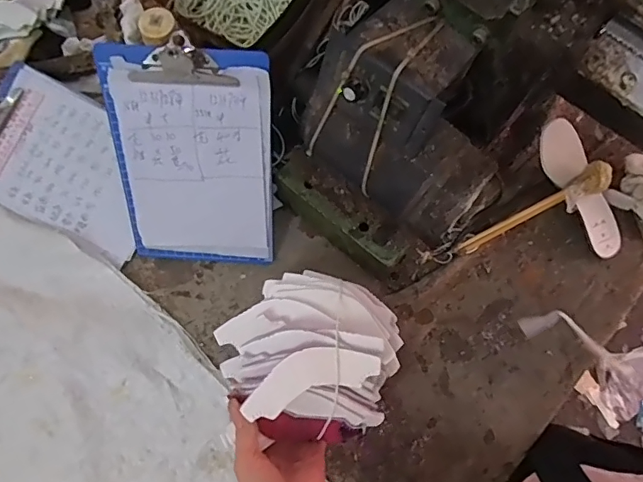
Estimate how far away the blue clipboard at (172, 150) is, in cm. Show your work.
Endpoints: (180, 38), (180, 259)
Actual span ~ 21.1 cm
Apparent span = 259 - 38 = 221 px
Focal length ~ 490 px
Distance from the camera = focal length * actual span / apparent span = 490 * 21.1 / 221 = 46.8 cm
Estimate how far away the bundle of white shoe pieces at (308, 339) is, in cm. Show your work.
Endpoints: (217, 342), (403, 342)
Actual span ~ 16.7 cm
Apparent span = 403 - 217 = 186 px
Distance from the camera = focal length * actual span / apparent span = 490 * 16.7 / 186 = 44.0 cm
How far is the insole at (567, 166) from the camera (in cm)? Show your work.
Endpoints: (549, 122), (609, 258)
Actual span ~ 16.4 cm
Apparent span = sqrt((609 - 549)**2 + (258 - 122)**2) = 149 px
Distance from the camera = focal length * actual span / apparent span = 490 * 16.4 / 149 = 53.9 cm
